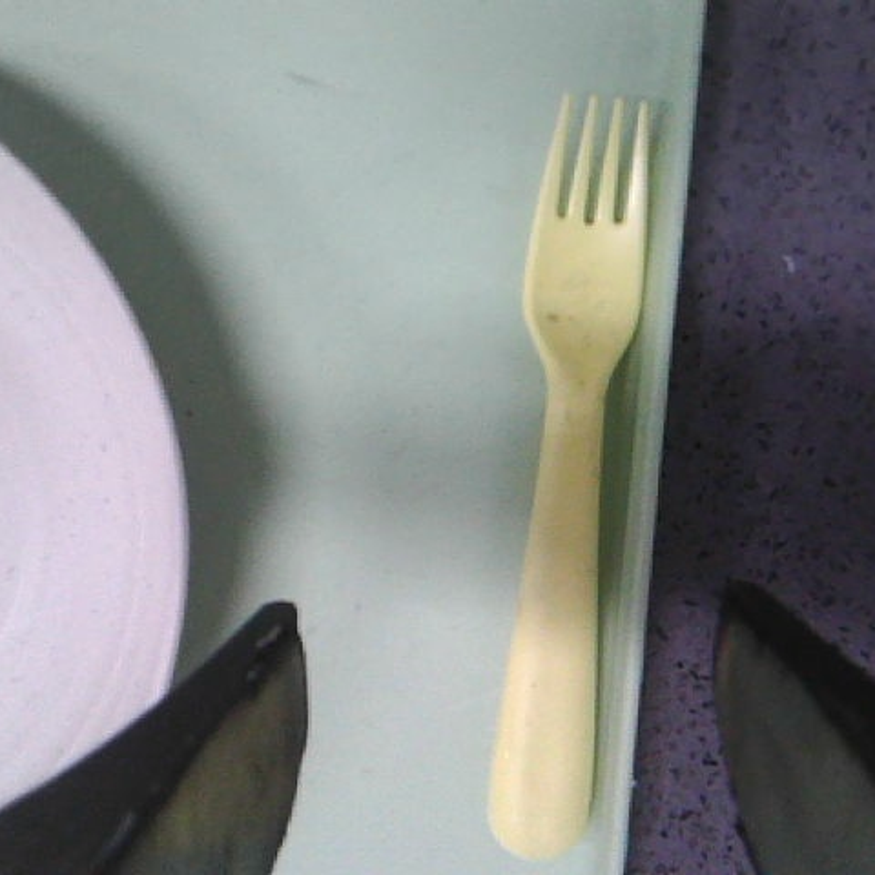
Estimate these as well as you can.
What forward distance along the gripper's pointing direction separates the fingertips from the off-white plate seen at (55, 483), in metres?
approximately 0.082 metres
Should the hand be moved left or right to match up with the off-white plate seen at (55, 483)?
left
